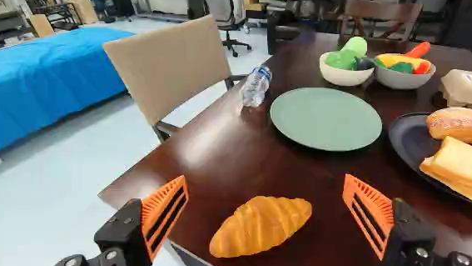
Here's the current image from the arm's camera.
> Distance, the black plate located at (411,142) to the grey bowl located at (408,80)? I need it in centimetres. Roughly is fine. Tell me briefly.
~23cm
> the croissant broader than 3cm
Yes
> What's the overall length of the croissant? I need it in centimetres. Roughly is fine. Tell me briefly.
around 13cm
